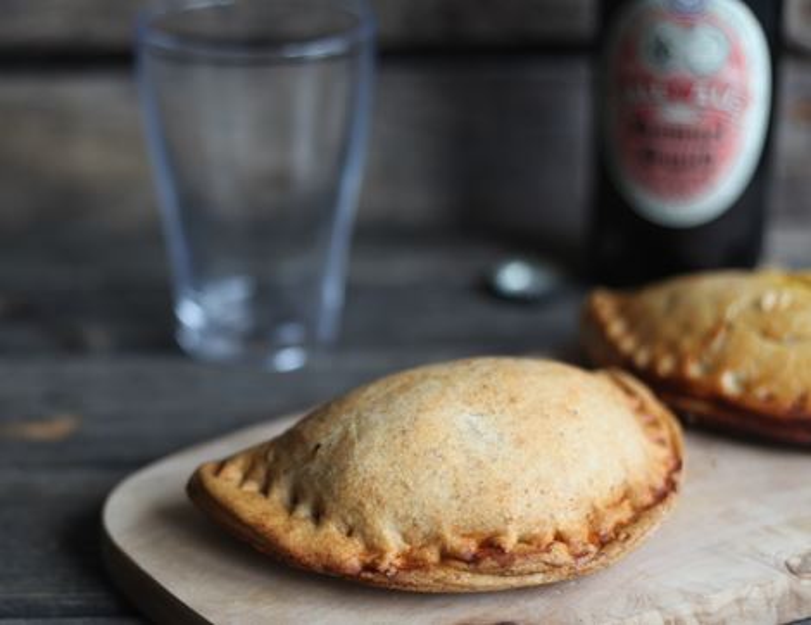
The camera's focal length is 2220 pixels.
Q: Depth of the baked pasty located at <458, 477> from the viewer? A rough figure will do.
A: 67 cm.
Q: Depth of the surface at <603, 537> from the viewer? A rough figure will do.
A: 67 cm.
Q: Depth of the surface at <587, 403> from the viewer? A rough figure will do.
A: 70 cm.
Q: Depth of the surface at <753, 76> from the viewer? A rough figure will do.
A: 87 cm.
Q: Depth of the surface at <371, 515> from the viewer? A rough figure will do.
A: 66 cm.
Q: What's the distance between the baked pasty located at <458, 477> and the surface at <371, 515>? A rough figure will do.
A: 3 cm.
